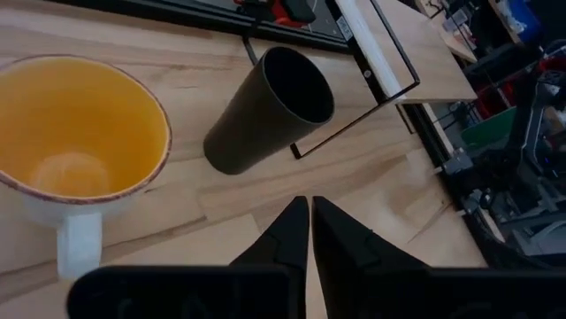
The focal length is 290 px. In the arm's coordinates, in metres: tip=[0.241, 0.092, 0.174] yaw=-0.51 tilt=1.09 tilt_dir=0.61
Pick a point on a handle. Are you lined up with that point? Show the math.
Handle: at (80, 231)
Where the gripper would land if lowered vertically: (155, 282)
Error right in the image ≈ -0.065 m
Error up in the image ≈ 0.005 m
Image right, in the arm's axes = (cos(yaw), sin(yaw)) = (cos(-0.51), sin(-0.51)) = (0.873, -0.488)
Image up, in the arm's axes = (-sin(yaw), cos(yaw)) = (0.488, 0.873)
Move = error right * image right + error up * image up = -0.065 * (0.873, -0.488) + 0.005 * (0.488, 0.873) = (-0.054, 0.036) m
New position = tip + move = (0.241, 0.092) + (-0.054, 0.036) = (0.187, 0.128) m
Distance to move = sqrt((-0.054)^2 + 0.036^2) = 0.065 m
Lined up (within 0.02 m)? 0.065 >= 0.02, so no
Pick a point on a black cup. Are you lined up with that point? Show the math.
Black cup: at (279, 107)
Where the gripper would land if lowered vertically: (155, 282)
Error right in the image ≈ 0.025 m
Error up in the image ≈ 0.108 m
Image right, in the arm's axes = (cos(yaw), sin(yaw)) = (cos(-0.51), sin(-0.51)) = (0.873, -0.488)
Image up, in the arm's axes = (-sin(yaw), cos(yaw)) = (0.488, 0.873)
Move = error right * image right + error up * image up = 0.025 * (0.873, -0.488) + 0.108 * (0.488, 0.873) = (0.075, 0.082) m
New position = tip + move = (0.241, 0.092) + (0.075, 0.082) = (0.316, 0.174) m
Distance to move = sqrt(0.075^2 + 0.082^2) = 0.111 m
Lined up (within 0.02 m)? 0.111 >= 0.02, so no
